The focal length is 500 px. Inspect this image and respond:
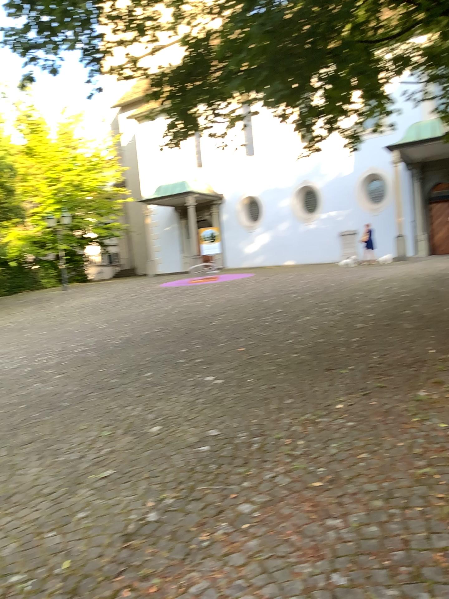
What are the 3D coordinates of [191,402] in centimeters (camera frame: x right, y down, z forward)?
(-29, 99, 448)

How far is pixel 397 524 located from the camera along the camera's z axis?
221cm

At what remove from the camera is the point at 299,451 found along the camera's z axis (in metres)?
3.12

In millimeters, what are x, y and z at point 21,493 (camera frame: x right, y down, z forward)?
(-1261, 1250, 3094)

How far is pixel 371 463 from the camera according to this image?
9.27 feet

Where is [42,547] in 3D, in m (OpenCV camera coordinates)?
(-0.89, 1.25, 2.44)

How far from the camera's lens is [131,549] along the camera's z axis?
2.30m

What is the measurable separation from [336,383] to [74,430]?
2.32 metres

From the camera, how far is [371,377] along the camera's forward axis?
15.1ft

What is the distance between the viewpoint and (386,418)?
3473mm

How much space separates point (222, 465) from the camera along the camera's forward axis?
3.07 metres

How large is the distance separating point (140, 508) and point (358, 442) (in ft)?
4.57

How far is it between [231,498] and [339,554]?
0.73 meters

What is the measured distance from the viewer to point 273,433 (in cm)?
350

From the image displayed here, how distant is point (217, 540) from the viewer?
90.1 inches

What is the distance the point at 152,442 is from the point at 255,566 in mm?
1671
